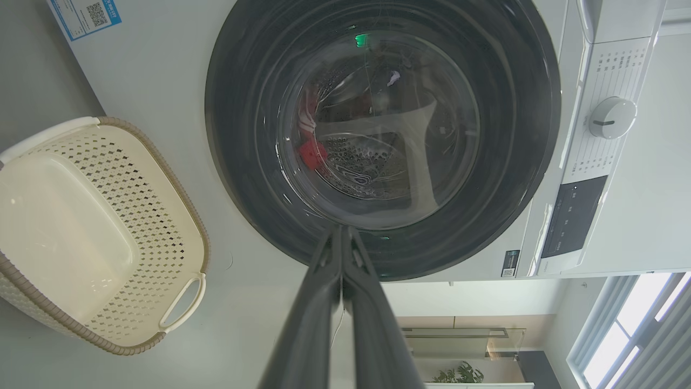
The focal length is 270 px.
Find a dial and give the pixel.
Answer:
(611,117)

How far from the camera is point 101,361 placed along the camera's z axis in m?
0.407
